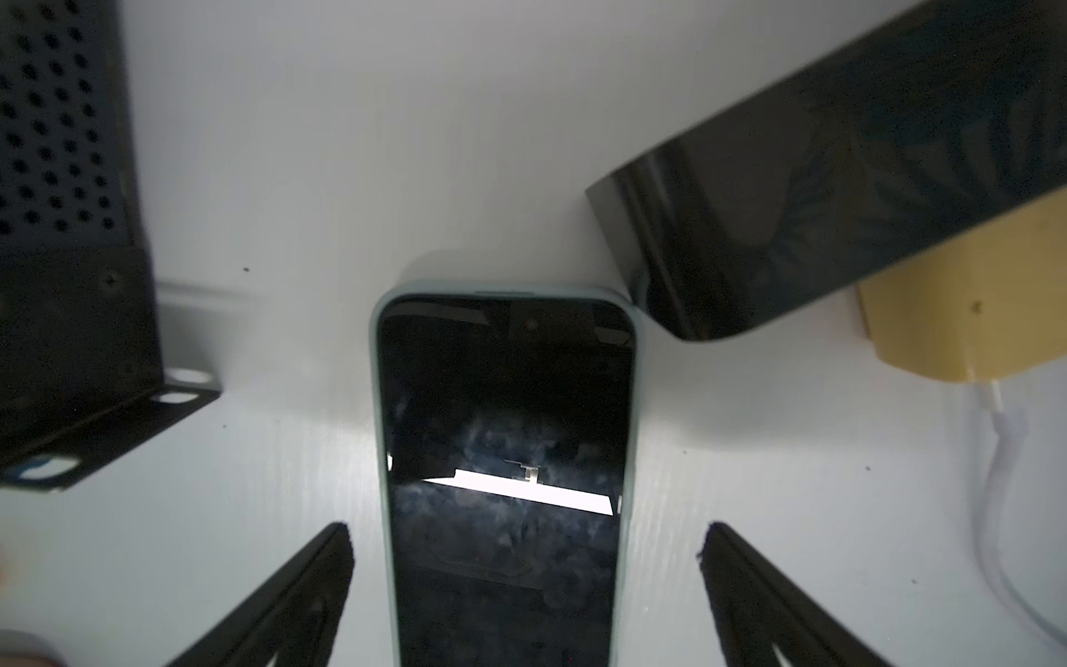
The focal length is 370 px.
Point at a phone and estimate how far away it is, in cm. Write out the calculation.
Pixel: (507, 439)
Edge pixels: (380, 474), (633, 474)
Span in pixels = 633 - 380 = 253 px
Physical span ≈ 7.4 cm
Depth = focal length * physical span / span in pixels = 370 * 7.4 / 253 = 10.8 cm
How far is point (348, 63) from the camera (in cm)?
9.6
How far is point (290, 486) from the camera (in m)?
0.124
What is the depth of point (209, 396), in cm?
11.4
